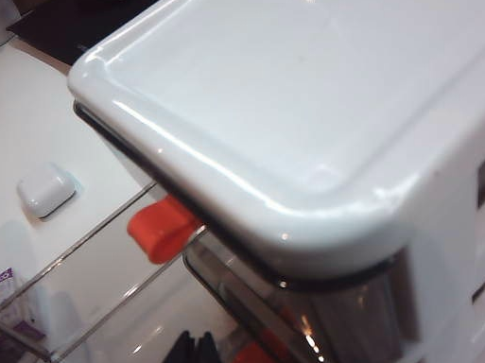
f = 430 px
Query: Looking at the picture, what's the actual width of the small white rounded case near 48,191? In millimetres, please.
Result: 47 mm
